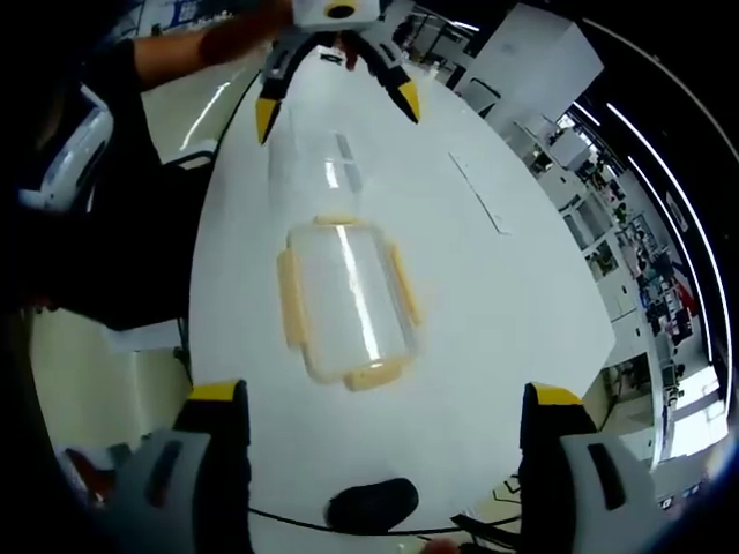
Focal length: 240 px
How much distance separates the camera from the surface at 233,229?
Roughly 270 mm.

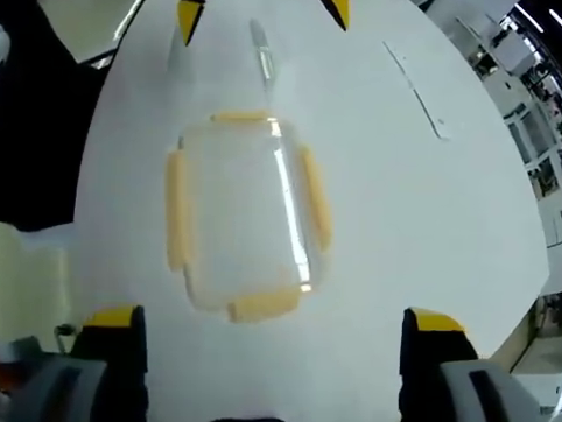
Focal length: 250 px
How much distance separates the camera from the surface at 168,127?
Roughly 255 mm.

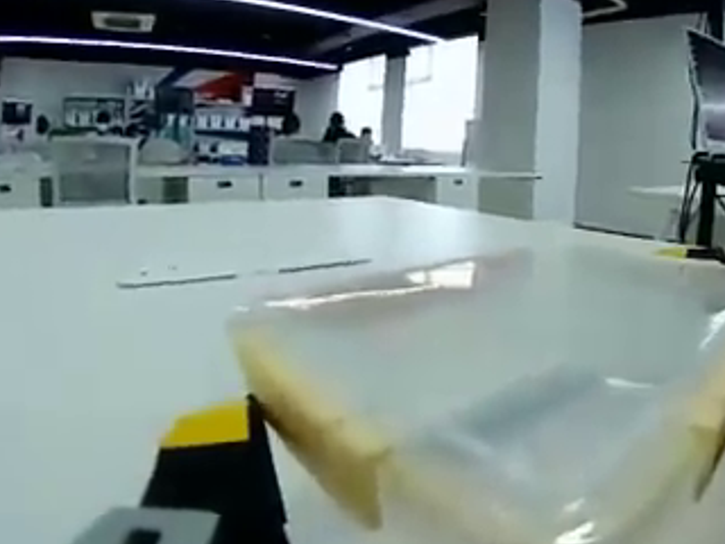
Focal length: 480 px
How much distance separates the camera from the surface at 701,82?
Roughly 617 mm.

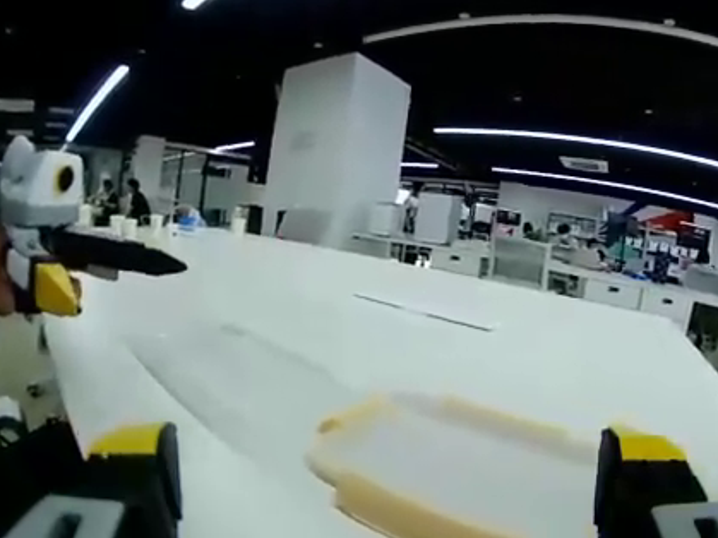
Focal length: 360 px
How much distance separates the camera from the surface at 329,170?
Roughly 3328 mm.

